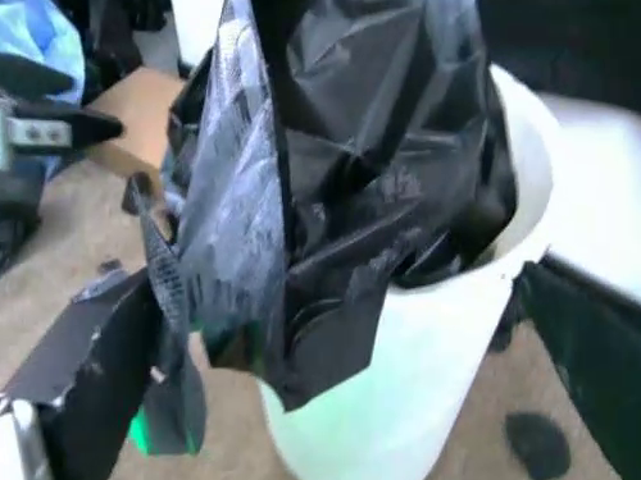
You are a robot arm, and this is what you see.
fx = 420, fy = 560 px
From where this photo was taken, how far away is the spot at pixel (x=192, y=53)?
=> Roughly 878 mm
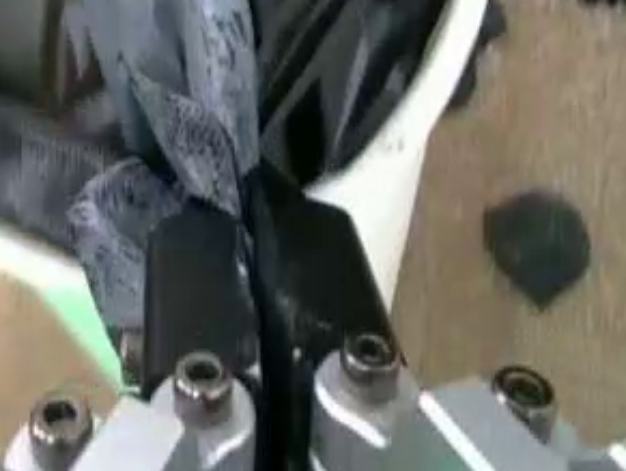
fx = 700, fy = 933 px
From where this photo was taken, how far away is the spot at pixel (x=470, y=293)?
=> Roughly 513 mm
